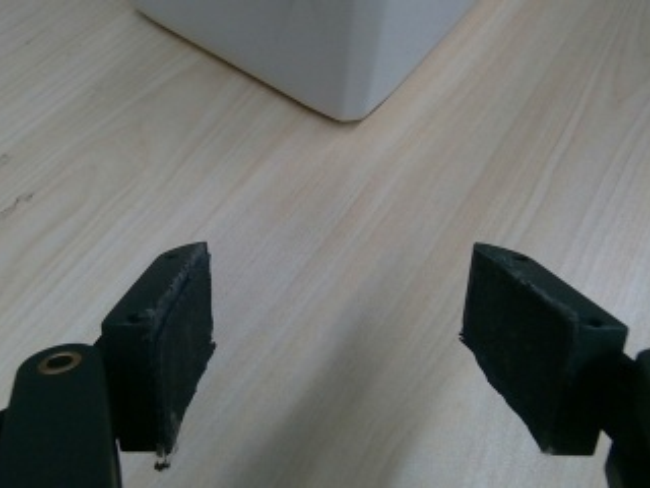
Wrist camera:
**Question:** whether pixel (x=521, y=277) is farther from the viewer than pixel (x=285, y=220)
Answer in JSON.
**Answer:** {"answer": false}

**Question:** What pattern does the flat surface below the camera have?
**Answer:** It has a light wood-grain pattern with streaks running diagonally.

**Question:** Which one is less deep in the scene, pixel (x=126, y=66) or pixel (x=384, y=346)? Answer in JSON.
**Answer:** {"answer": "pixel (x=384, y=346)"}

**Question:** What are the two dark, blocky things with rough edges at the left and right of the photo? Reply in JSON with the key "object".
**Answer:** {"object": "gripper fingers"}

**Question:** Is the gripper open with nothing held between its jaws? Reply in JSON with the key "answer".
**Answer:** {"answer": "yes"}

